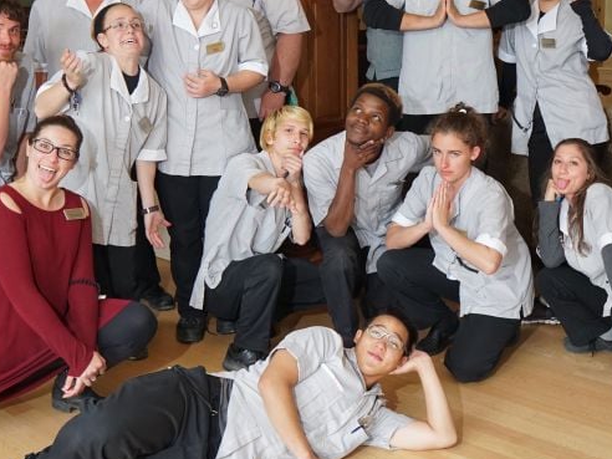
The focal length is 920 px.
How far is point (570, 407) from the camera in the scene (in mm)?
2949

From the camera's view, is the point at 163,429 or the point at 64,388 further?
the point at 64,388

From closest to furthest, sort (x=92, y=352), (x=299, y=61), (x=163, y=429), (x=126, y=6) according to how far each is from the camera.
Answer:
(x=163, y=429) < (x=92, y=352) < (x=126, y=6) < (x=299, y=61)

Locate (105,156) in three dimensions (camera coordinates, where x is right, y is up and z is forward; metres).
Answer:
(-0.71, 0.27, 3.36)

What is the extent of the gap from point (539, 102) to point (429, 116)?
0.43 metres

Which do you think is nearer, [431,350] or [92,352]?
[92,352]

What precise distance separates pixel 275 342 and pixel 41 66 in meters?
1.46

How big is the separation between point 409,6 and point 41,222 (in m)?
1.69

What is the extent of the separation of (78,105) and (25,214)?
77cm

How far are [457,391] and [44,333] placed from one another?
4.34 ft

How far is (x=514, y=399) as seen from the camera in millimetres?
3008

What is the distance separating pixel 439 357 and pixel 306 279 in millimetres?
573

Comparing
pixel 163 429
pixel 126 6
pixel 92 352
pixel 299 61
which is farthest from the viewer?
pixel 299 61

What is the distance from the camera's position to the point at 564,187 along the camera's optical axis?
307cm

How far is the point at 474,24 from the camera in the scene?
11.2ft

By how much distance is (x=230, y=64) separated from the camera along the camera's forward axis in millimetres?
3487

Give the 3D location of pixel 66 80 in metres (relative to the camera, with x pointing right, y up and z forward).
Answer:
(-0.82, 0.52, 3.24)

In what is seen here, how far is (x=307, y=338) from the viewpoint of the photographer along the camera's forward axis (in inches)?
98.4

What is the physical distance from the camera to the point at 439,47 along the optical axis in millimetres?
3519

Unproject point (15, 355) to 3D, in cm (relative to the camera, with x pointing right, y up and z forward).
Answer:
(-83, -35, 275)

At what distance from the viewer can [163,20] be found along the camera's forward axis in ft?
11.4

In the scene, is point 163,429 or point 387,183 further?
point 387,183

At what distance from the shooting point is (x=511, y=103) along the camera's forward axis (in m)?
3.81
